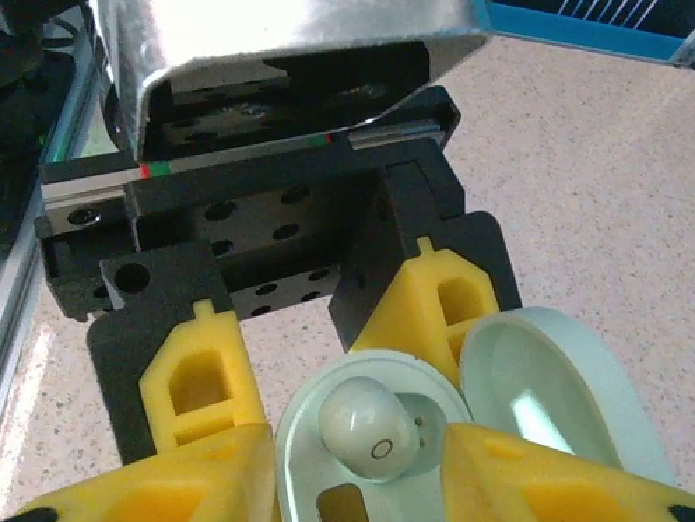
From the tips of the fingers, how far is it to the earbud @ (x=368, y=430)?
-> 0.004 m
